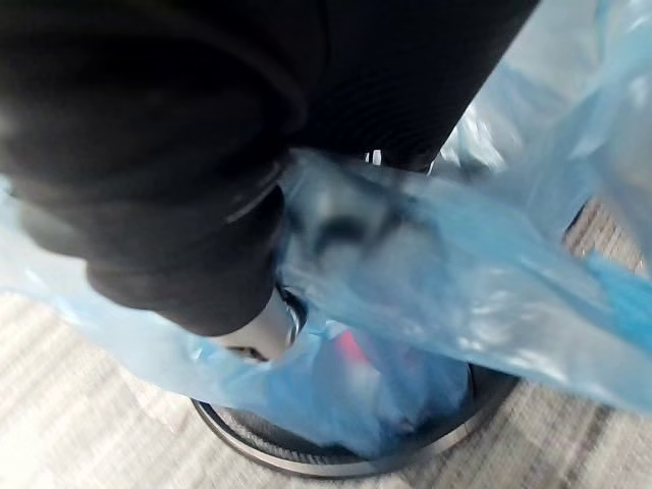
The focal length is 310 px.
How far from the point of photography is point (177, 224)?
5.8cm

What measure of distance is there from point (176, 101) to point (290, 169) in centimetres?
4.3

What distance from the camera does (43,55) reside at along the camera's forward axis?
1.41 inches

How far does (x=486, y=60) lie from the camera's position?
0.053 meters

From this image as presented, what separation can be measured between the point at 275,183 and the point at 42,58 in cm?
4.3

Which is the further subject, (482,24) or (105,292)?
(105,292)

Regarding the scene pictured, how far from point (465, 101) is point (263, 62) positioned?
0.143 feet

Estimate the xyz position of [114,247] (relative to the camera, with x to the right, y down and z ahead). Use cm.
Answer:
(-3.9, -0.2, 5.9)

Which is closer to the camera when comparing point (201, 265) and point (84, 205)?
point (84, 205)

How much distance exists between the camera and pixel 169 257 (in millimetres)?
66

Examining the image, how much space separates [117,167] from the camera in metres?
0.046

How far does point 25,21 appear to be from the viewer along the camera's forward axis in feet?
0.113

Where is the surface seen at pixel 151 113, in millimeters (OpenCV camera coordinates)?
(-23, -20, 43)

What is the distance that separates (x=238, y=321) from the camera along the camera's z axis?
93 mm

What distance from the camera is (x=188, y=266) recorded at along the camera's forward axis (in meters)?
0.071

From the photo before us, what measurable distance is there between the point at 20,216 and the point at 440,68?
0.243 ft
